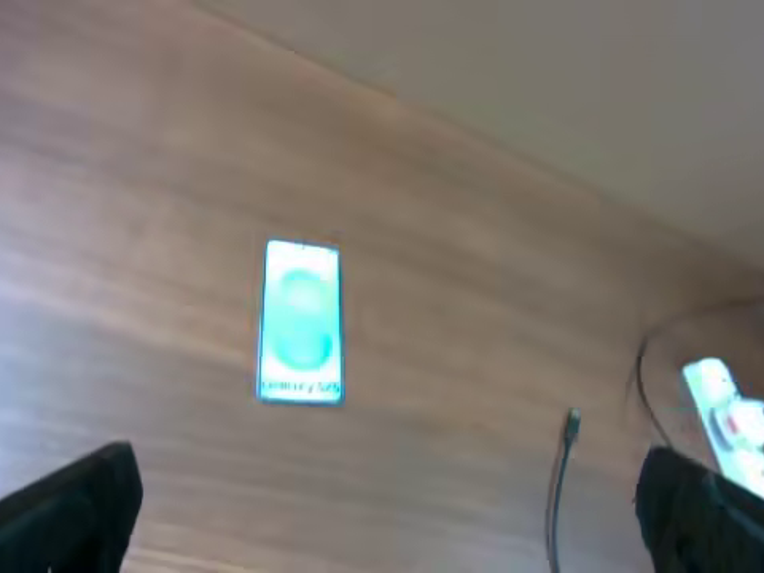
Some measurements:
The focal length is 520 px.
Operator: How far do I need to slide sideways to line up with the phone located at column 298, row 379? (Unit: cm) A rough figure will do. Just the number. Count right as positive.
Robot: -8
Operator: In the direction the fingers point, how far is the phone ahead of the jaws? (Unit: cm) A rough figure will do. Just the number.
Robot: 27
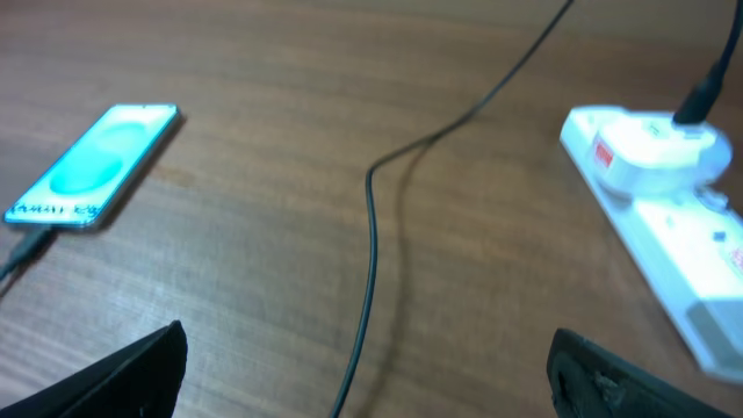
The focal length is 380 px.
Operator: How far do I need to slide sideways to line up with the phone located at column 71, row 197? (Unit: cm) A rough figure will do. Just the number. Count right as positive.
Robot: -21
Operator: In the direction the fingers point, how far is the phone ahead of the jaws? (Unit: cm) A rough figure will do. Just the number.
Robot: 17
